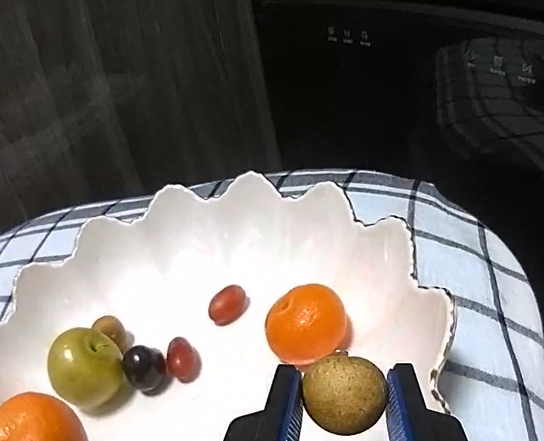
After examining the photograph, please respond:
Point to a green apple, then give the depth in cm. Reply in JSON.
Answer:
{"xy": [87, 365], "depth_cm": 23.6}

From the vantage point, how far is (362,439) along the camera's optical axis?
193mm

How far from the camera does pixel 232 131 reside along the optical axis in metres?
0.724

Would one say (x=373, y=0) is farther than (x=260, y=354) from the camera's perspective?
Yes

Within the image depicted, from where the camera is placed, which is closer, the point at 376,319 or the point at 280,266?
the point at 376,319

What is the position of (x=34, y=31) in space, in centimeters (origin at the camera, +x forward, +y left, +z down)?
(49.5, 31.4, -24.6)

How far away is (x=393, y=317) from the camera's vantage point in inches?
8.80

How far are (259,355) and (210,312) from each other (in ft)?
0.152

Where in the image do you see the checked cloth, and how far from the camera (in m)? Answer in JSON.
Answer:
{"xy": [493, 308], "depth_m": 0.252}

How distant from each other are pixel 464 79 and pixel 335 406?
1.136 ft

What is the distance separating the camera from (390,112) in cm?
47.5

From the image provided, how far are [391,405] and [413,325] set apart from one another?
0.104 m

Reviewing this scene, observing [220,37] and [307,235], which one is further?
[220,37]

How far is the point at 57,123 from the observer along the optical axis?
0.566 metres

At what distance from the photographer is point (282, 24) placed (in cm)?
56.3

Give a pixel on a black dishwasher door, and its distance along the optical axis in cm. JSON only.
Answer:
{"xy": [485, 101], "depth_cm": 35.6}

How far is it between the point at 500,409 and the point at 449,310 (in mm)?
74

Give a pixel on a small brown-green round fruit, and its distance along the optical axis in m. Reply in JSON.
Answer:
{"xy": [345, 394], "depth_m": 0.108}

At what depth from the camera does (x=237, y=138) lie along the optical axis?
734 mm

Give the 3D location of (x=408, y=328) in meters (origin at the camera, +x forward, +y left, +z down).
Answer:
(0.207, -0.065, 0.052)

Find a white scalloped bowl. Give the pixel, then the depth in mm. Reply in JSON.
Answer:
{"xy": [204, 248], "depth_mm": 323}

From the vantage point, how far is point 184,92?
653 millimetres

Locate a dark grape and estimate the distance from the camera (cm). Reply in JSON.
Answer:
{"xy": [144, 368], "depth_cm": 24.8}
